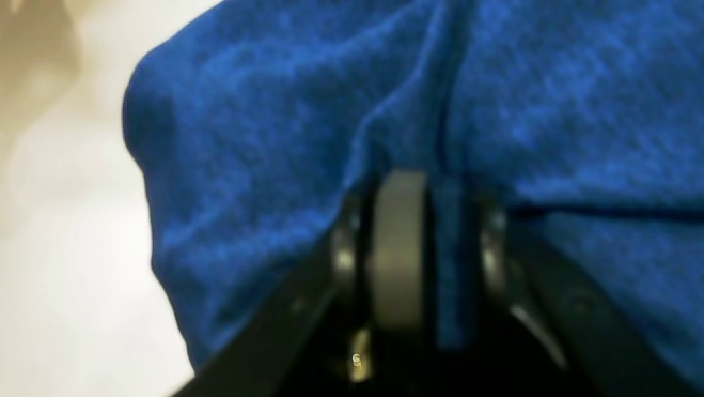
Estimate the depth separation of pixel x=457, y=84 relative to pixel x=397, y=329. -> 2.3 centimetres
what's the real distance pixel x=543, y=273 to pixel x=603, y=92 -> 4.0 centimetres
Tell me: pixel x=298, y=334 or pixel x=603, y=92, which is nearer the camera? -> pixel x=298, y=334
